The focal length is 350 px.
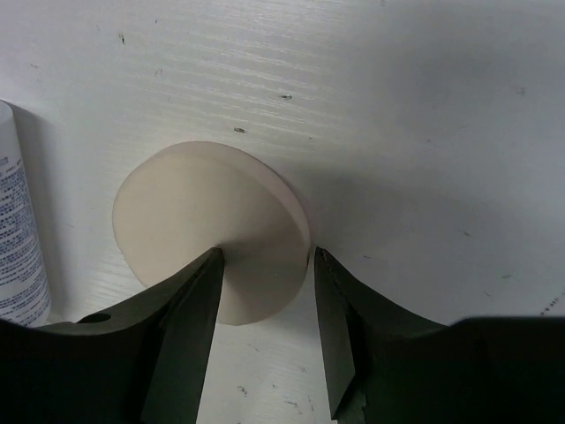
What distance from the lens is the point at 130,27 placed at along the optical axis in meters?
0.119

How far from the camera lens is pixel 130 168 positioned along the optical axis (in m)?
0.150

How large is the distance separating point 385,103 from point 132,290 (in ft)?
0.533

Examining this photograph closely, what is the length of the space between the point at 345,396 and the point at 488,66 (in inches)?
3.99

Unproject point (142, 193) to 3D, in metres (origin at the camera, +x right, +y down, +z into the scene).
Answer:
(-0.057, -0.010, 0.140)

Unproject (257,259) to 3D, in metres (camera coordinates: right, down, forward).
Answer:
(-0.011, 0.018, 0.146)

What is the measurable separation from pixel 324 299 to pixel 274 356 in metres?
0.098

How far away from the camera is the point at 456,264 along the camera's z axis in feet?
0.460

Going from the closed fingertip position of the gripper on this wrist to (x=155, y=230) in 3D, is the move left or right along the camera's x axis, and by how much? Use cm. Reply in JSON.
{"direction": "left", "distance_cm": 4.8}

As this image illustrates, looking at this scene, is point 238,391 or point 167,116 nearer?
point 167,116

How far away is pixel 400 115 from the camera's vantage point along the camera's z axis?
11.5 cm

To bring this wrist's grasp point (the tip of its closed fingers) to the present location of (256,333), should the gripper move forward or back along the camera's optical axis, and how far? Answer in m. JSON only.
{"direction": "forward", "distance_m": 0.040}

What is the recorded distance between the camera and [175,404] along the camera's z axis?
85mm

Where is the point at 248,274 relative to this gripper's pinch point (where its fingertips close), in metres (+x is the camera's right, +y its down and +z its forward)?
(-0.009, 0.008, 0.001)

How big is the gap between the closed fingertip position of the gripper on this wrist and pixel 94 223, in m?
0.092

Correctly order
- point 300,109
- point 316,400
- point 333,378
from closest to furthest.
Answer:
1. point 333,378
2. point 300,109
3. point 316,400

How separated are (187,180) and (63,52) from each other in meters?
0.067

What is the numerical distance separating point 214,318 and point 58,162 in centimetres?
10.3

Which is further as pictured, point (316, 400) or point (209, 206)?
point (316, 400)

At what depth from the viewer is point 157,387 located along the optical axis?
73mm

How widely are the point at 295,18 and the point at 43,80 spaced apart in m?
0.104

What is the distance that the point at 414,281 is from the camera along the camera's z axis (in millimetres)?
149

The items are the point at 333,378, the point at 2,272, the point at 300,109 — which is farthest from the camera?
the point at 2,272

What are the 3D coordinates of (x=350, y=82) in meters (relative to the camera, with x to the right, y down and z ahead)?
(0.022, -0.044, 0.113)

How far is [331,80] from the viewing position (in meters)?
0.114

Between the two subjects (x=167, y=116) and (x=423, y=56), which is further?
(x=167, y=116)

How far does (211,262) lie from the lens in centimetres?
12.7
